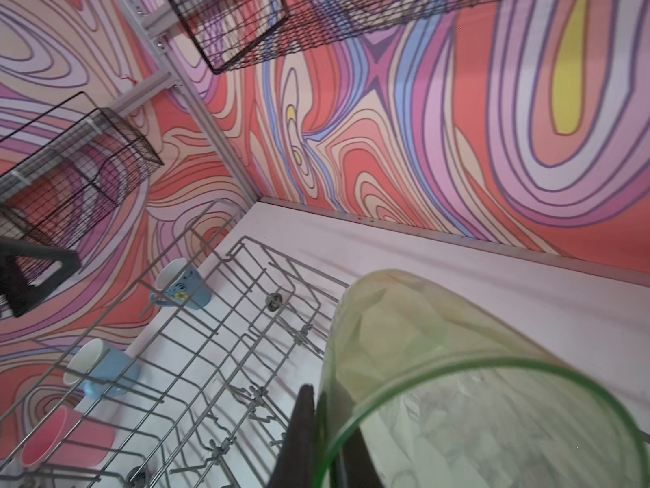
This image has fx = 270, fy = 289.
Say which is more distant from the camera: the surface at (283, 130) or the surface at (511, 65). Farther: the surface at (283, 130)
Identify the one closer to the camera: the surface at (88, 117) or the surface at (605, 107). Going with the surface at (605, 107).
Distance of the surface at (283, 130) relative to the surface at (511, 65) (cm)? Close to 43.7 centimetres.
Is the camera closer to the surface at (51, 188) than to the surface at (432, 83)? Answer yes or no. No
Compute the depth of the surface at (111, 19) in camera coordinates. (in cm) The depth is 56.2 centimetres.
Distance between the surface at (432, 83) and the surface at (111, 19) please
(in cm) It's about 66.9 centimetres.
